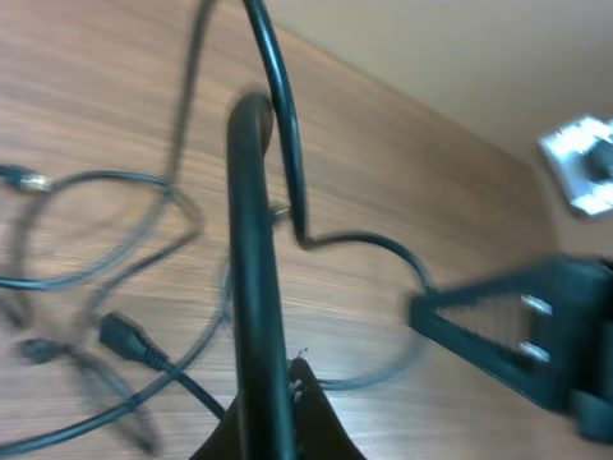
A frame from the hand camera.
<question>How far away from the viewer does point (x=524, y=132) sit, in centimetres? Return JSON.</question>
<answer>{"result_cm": 82.1}</answer>
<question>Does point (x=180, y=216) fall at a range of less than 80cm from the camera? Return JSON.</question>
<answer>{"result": true}</answer>
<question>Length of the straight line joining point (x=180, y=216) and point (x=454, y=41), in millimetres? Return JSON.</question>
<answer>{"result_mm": 476}</answer>
